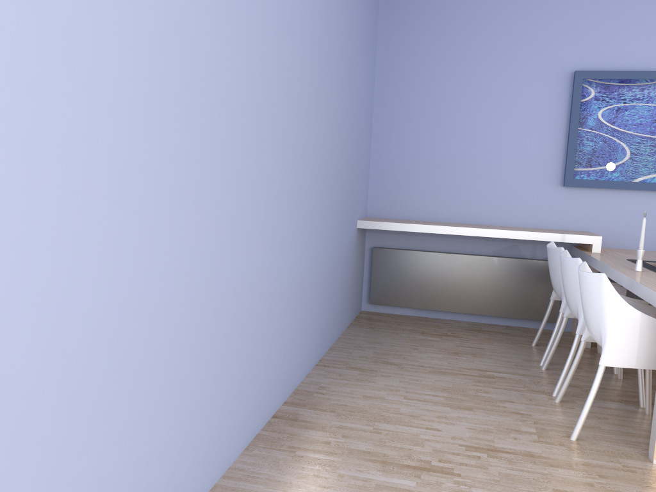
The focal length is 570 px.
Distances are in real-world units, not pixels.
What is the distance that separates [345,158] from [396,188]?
3.57ft

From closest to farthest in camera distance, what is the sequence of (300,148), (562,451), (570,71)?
1. (562,451)
2. (300,148)
3. (570,71)

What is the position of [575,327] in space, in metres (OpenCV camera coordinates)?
(1.98, 0.65, 4.55)

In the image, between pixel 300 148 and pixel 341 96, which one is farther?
pixel 341 96

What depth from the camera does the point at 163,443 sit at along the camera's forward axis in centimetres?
172

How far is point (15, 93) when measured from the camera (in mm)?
1059

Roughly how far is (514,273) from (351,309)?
1.39 meters

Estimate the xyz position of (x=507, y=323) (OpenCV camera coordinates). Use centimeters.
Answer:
(152, 66, 483)

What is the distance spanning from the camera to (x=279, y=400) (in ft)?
9.37

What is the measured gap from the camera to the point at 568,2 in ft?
14.7

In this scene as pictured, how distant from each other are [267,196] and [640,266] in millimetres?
2240

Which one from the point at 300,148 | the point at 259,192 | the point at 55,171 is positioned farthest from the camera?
the point at 300,148

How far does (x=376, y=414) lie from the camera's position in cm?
284

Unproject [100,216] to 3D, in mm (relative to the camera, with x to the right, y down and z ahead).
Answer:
(-534, -70, 1336)

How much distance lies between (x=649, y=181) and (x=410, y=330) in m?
2.17

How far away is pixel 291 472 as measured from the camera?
2.24m

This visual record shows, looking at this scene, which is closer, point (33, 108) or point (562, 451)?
point (33, 108)

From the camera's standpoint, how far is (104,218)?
135 centimetres

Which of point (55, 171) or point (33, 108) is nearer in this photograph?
point (33, 108)

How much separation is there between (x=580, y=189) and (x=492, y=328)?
132cm

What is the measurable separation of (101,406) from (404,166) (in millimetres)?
3861

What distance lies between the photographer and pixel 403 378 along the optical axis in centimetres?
338

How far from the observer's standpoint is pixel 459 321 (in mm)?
4891
